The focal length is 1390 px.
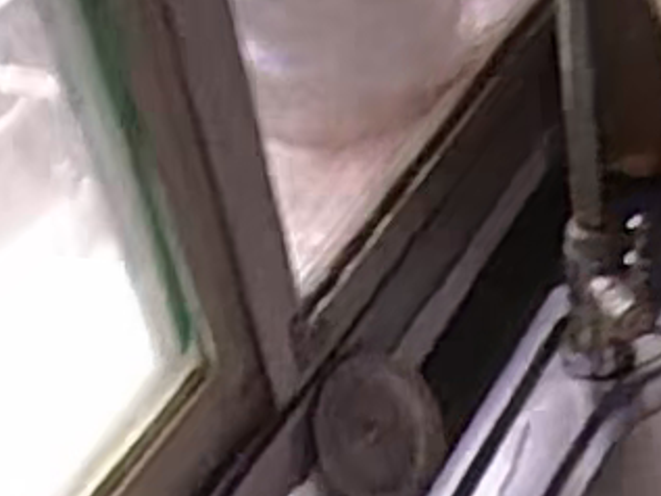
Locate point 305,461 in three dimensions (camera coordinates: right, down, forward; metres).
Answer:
(-0.013, 0.109, 0.708)

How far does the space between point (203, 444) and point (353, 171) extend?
10.78 inches

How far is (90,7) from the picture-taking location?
0.57m

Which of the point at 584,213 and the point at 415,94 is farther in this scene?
the point at 415,94

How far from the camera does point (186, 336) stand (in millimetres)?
665

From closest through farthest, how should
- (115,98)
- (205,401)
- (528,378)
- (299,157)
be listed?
(115,98) → (205,401) → (528,378) → (299,157)

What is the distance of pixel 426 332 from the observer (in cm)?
78.6

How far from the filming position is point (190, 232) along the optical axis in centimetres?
64.8

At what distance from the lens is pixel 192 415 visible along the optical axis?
676 mm

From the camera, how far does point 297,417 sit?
0.71m

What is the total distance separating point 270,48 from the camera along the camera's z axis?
0.85m

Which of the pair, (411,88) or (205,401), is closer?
(205,401)

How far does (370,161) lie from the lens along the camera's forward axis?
2.966 feet

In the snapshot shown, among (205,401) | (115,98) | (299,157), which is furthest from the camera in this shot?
(299,157)

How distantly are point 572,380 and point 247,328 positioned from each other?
21.1 centimetres

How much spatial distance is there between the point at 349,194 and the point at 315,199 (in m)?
0.02

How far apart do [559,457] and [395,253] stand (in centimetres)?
14.7

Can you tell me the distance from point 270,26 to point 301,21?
0.02 metres

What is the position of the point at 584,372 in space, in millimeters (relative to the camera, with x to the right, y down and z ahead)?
(146, 71, 788)

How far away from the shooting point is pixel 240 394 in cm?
69.0

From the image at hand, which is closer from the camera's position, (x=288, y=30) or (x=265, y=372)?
(x=265, y=372)

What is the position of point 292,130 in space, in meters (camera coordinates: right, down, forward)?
(-0.023, -0.074, 0.881)

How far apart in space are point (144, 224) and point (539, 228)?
0.30 meters
